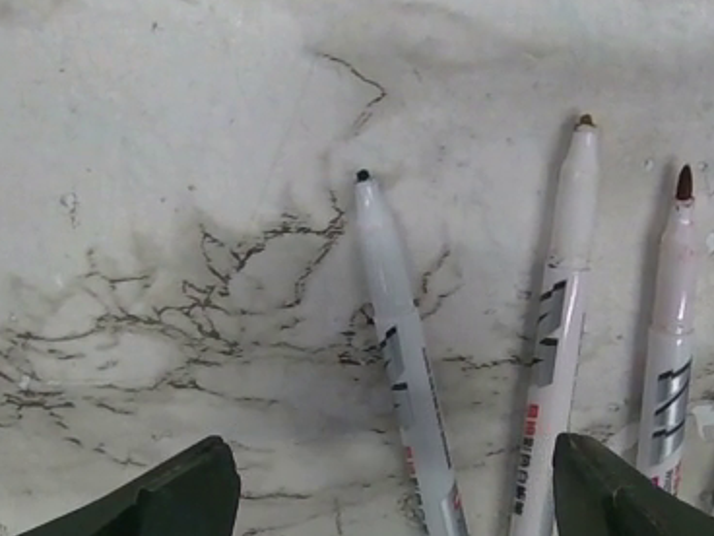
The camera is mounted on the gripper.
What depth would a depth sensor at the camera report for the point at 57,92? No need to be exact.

That's 6 in.

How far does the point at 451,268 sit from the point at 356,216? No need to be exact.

Close to 1 in.

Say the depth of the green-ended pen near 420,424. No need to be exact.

Around 7 in.

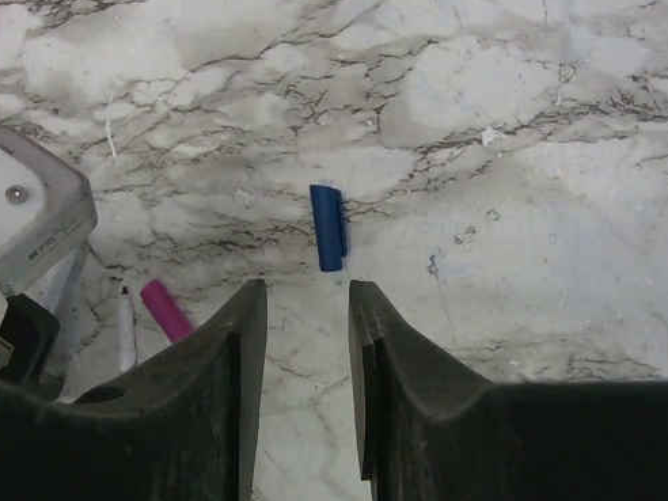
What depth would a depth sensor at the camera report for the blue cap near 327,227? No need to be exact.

That's 10 in.

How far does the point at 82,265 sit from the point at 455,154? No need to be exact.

Close to 8 in.

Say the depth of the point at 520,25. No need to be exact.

Around 9 in.

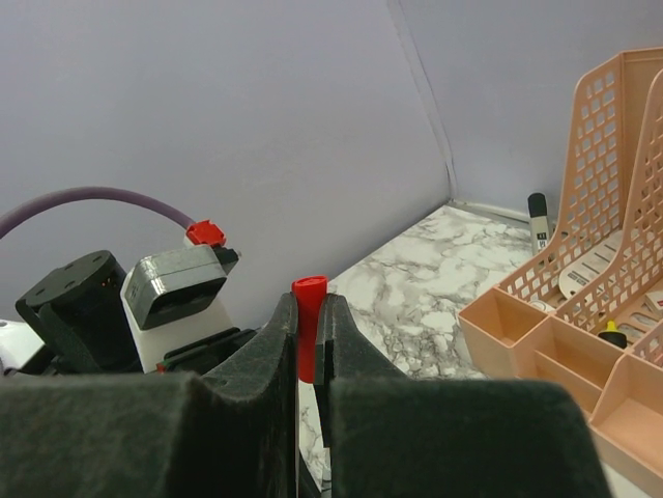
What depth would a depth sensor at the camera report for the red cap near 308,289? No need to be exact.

That's 5 in.

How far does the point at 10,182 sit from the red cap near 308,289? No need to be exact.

Close to 25 in.

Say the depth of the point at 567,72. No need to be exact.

Around 22 in.

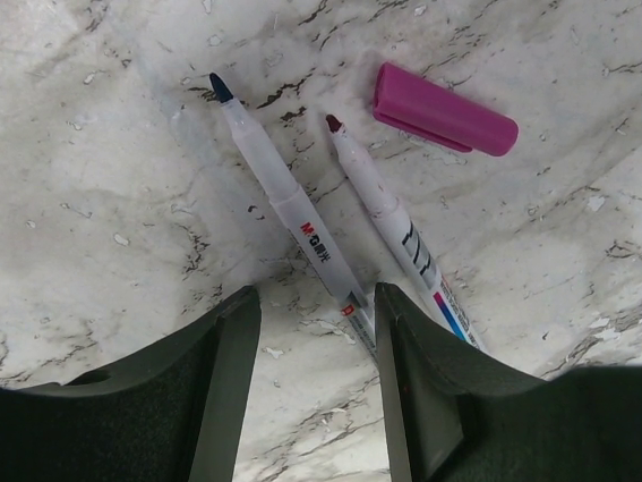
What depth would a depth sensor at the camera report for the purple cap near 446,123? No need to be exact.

That's 4 in.

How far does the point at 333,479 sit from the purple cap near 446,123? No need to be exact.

Close to 8 in.

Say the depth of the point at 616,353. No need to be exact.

Around 8 in.

